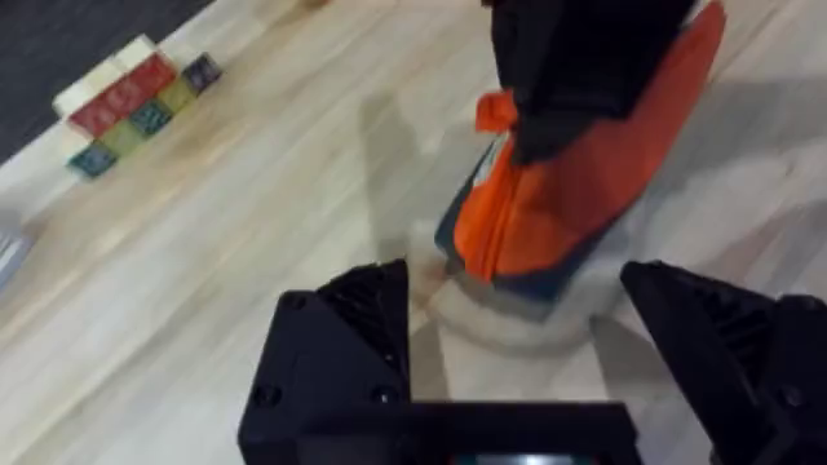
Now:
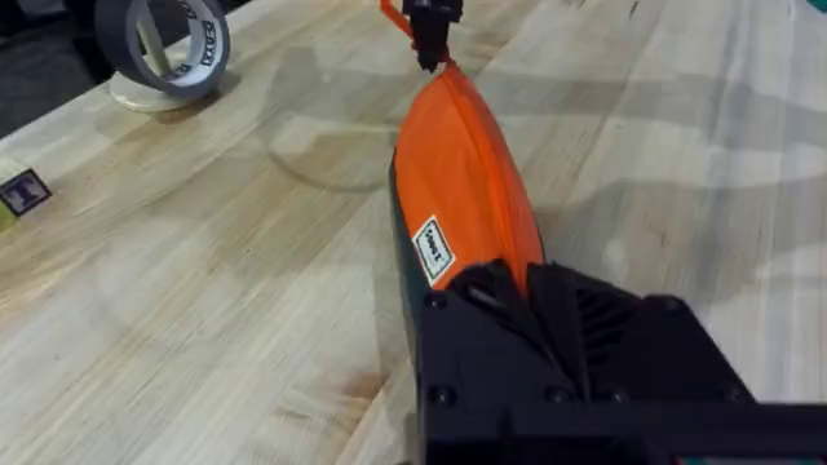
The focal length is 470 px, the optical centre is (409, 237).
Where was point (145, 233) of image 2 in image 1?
[286, 116]
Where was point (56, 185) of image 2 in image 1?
[224, 67]
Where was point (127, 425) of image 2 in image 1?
[267, 266]
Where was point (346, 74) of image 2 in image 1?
out of view
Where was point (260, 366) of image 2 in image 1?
[362, 239]
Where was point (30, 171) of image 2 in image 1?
[205, 56]
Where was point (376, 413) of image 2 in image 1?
[445, 293]
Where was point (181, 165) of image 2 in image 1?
[318, 54]
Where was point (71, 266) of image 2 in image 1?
[234, 139]
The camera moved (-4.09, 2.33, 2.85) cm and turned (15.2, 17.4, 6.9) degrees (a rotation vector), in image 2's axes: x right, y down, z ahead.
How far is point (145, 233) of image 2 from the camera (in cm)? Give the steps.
In image 1: (286, 116)
Lens distortion: small
With the camera's turn undone = (286, 116) rotated by (-15.2, -17.4, -6.9) degrees = (113, 263)
Shift in x = 113 - 145 = -32 px
Pixels from centre = 113 - 409 = -296 px
Depth = (focal length · move right - pixels from centre · move ahead) / shift = (470 · (-4.09) - (-296) · 2.85) / (-32) = (-1922.3 - (-843.6)) / (-32) = -1078.7 / (-32) = 33.7 cm
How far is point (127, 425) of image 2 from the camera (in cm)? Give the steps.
In image 1: (267, 266)
Lens distortion: small
With the camera's turn undone = (267, 266) rotated by (-15.2, -17.4, -6.9) degrees = (87, 444)
Shift in x = 87 - 127 = -40 px
Pixels from centre = 87 - 409 = -322 px
Depth = (focal length · move right - pixels from centre · move ahead) / shift = (470 · (-4.09) - (-322) · 2.85) / (-40) = (-1922.3 - (-917.7)) / (-40) = -1004.6 / (-40) = 25.1 cm
